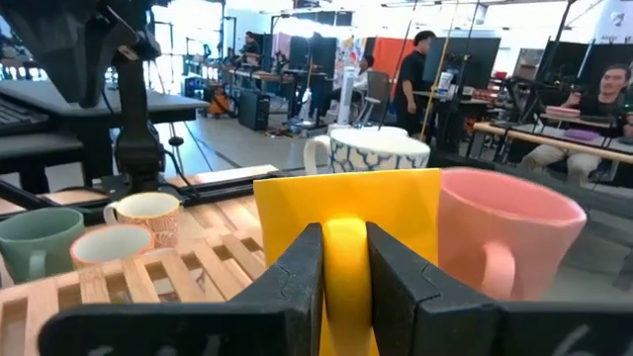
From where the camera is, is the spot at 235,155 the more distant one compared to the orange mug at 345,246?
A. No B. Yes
B. Yes
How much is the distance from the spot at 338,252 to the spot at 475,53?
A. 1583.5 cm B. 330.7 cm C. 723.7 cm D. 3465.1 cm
B. 330.7 cm
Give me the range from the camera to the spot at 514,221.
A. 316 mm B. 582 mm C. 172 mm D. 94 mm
C. 172 mm
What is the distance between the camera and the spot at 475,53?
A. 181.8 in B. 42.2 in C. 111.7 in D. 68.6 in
C. 111.7 in
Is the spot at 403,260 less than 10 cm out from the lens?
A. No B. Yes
B. Yes
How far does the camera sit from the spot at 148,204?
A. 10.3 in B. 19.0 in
B. 19.0 in
